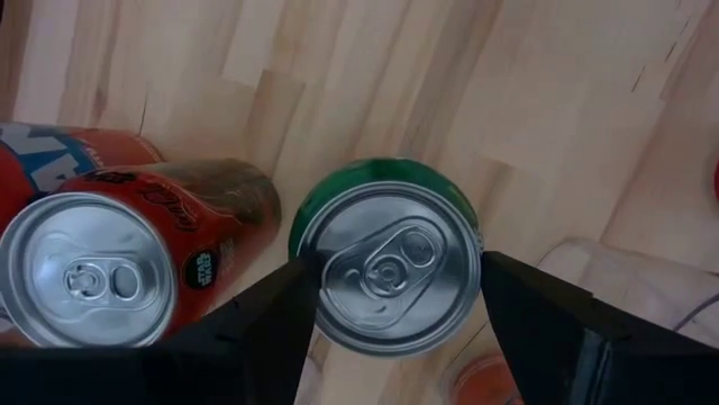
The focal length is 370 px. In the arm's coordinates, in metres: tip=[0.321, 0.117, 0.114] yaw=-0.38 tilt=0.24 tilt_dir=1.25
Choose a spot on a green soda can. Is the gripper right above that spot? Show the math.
Green soda can: at (387, 270)
Where the gripper would land: (395, 269)
Gap right in the picture: about -0.002 m
Gap up in the picture: about 0.000 m
Picture right, in the arm's axes = (cos(yaw), sin(yaw)) = (cos(-0.38), sin(-0.38)) = (0.929, -0.371)
Picture up, in the arm's axes = (-sin(yaw), cos(yaw)) = (0.371, 0.929)
Move = gap right * picture right + gap up * picture up = -0.002 * (0.929, -0.371) + 0.000 * (0.371, 0.929) = (-0.002, 0.001) m
Goal = tip + move = (0.321, 0.117) + (-0.002, 0.001) = (0.319, 0.118) m
Length of the move = sqrt((-0.002)^2 + 0.001^2) = 0.002 m
Lined up (within 0.02 m)? 0.002 < 0.02, so yes
